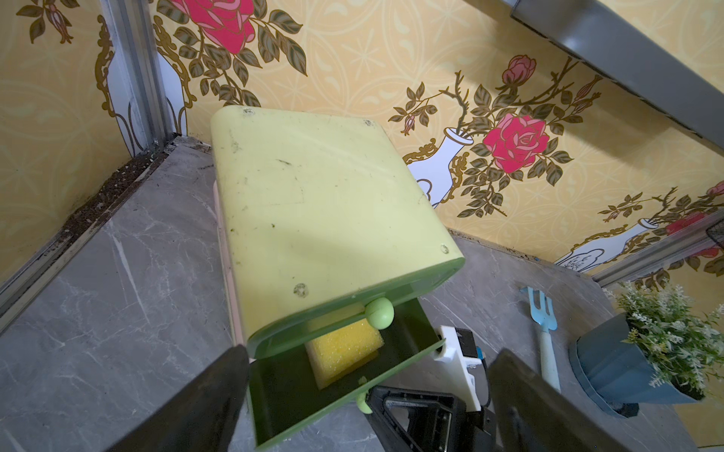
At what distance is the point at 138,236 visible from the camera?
1.160 feet

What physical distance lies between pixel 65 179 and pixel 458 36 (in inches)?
23.28

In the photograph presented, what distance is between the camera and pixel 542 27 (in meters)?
0.264

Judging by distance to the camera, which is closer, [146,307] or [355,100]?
[146,307]

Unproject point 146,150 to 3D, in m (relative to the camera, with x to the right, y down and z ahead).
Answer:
(-0.413, -0.122, 0.480)

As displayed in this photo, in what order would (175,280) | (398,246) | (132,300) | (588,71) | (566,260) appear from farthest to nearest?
(566,260) → (588,71) → (175,280) → (132,300) → (398,246)

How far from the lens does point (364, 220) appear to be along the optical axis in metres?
0.211

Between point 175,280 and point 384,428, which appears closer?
point 384,428

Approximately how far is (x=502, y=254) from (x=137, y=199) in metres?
0.757

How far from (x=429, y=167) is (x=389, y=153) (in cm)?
27.3

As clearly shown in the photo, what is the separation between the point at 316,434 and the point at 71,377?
0.258m

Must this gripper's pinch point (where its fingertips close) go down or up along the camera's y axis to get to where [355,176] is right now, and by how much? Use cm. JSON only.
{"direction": "up", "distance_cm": 8.8}

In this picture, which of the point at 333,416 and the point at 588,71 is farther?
the point at 588,71

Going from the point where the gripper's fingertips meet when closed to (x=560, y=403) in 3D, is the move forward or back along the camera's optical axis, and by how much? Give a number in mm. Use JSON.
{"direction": "back", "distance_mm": 28}

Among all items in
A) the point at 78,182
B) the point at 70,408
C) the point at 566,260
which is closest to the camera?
the point at 70,408

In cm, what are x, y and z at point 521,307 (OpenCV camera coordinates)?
(34.5, 18.2, 55.3)

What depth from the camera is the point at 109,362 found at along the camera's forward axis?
26.9cm

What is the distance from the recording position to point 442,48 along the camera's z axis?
38.8 cm

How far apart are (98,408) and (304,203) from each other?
289 mm

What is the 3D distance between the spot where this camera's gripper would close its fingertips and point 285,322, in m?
0.069

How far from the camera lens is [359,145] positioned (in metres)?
0.270

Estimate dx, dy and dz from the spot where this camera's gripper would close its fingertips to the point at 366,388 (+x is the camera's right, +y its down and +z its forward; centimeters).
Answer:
(0.2, 7.8, 10.9)

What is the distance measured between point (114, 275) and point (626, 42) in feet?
1.997

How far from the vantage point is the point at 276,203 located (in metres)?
0.187

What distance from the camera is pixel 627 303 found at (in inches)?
17.35

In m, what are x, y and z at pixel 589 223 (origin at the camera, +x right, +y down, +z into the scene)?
(0.559, 0.012, 0.624)

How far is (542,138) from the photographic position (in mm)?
480
